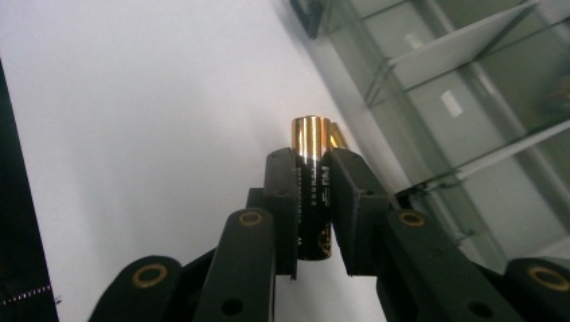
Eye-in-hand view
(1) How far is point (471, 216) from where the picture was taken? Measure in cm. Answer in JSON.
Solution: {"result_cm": 9.9}
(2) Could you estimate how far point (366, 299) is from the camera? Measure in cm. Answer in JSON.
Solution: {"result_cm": 13.1}
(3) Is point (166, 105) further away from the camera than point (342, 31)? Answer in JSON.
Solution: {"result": true}
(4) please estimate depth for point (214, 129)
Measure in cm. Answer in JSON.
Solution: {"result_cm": 15.4}
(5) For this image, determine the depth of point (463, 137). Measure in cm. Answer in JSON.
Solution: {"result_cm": 14.4}
